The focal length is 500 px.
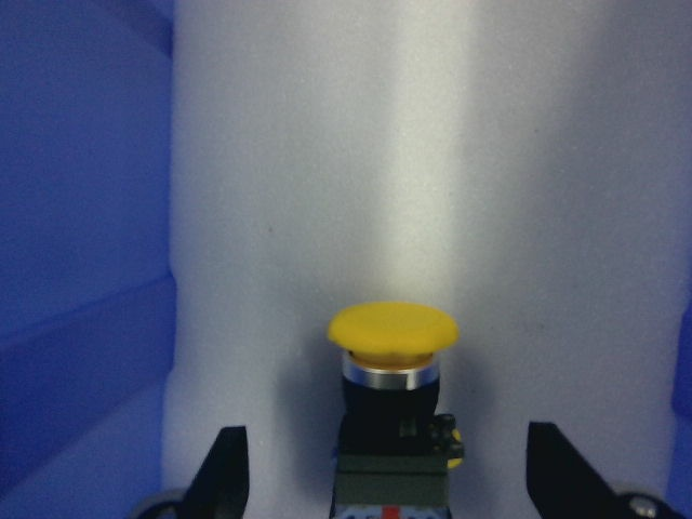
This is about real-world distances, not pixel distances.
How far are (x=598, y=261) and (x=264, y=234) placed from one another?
11.1 centimetres

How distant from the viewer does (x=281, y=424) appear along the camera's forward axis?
17.6 cm

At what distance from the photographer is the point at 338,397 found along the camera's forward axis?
0.573 ft

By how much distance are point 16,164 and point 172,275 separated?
7.9 cm

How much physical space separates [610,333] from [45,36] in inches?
7.01

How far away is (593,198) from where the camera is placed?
0.164 meters

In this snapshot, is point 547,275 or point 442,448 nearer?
point 442,448

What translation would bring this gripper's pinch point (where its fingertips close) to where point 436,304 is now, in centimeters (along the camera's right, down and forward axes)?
(1.8, -4.2, 1.0)

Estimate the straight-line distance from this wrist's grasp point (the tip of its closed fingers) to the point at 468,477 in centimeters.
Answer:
3.8

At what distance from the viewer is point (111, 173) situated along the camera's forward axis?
0.131 metres

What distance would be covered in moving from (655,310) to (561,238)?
4.0 cm

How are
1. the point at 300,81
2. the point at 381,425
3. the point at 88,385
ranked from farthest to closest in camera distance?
1. the point at 300,81
2. the point at 381,425
3. the point at 88,385

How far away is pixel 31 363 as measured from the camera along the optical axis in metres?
0.103

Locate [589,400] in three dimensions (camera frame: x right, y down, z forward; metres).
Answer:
(0.082, 0.048, 0.171)

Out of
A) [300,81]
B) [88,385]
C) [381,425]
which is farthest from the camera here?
[300,81]

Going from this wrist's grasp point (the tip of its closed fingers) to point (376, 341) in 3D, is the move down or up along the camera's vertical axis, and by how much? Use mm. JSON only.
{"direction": "up", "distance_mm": 35}

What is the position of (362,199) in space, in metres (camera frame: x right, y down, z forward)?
(0.005, -0.020, 0.168)

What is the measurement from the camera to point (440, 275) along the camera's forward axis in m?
0.169

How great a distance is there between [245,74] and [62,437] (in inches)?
4.65

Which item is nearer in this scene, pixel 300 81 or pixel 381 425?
pixel 381 425

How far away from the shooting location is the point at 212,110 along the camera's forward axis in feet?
0.546

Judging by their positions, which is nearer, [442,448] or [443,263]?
[442,448]

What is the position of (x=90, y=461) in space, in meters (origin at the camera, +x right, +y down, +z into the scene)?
(-0.067, 0.052, 0.130)

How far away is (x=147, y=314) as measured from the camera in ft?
0.502

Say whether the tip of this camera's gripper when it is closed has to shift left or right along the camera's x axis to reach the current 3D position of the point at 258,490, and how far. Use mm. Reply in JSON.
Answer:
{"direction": "left", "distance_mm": 43}

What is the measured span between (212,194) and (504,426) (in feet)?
0.418

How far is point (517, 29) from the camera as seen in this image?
0.161 metres
